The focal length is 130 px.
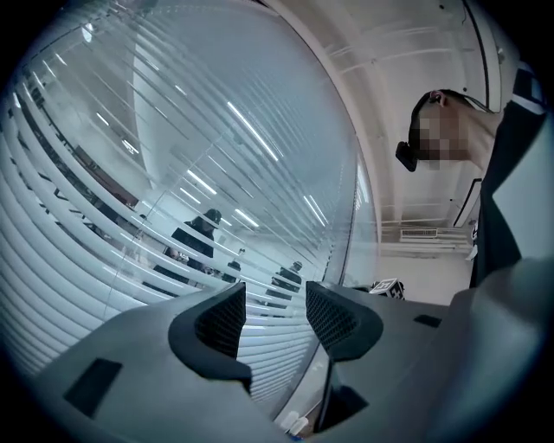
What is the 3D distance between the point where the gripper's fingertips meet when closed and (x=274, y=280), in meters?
0.152

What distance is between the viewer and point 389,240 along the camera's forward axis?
8.917 ft

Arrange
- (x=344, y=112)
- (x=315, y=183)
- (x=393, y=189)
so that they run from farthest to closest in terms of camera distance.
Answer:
(x=393, y=189), (x=344, y=112), (x=315, y=183)

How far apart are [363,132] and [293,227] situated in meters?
2.237

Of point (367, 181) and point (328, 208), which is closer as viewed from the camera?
point (328, 208)

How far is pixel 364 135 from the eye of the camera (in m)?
1.574

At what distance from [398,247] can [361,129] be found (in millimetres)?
2831

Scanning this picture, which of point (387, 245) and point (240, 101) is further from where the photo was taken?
point (387, 245)

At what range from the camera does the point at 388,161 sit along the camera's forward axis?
1.683 metres

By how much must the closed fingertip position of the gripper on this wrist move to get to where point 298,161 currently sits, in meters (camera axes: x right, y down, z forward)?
(0.042, -0.194, 0.185)

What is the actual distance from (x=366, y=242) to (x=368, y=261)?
0.343 meters

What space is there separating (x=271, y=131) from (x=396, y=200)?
3176 millimetres

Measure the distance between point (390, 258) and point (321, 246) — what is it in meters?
4.057

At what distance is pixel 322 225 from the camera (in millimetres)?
369

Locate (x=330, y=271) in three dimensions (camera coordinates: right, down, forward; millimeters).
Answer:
(174, 169, 398)

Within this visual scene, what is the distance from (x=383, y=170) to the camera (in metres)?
1.851

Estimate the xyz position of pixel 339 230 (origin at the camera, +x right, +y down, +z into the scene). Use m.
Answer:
(0.229, 0.039, 0.452)

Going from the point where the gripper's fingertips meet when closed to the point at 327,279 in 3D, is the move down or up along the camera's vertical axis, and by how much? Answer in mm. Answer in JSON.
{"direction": "down", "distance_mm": 138}

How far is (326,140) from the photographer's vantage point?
42.2 centimetres

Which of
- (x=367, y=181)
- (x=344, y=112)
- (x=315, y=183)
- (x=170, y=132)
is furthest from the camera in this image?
(x=367, y=181)

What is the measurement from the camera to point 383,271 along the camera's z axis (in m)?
2.785

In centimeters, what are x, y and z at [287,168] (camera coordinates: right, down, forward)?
(2.3, -11.3, 27.3)

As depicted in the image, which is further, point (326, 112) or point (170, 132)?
point (326, 112)

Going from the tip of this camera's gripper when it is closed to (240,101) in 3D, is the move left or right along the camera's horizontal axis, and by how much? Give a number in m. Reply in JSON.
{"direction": "left", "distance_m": 0.076}

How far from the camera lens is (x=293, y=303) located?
0.931ft

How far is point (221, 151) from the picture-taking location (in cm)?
17.3

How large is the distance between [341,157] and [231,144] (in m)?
0.512
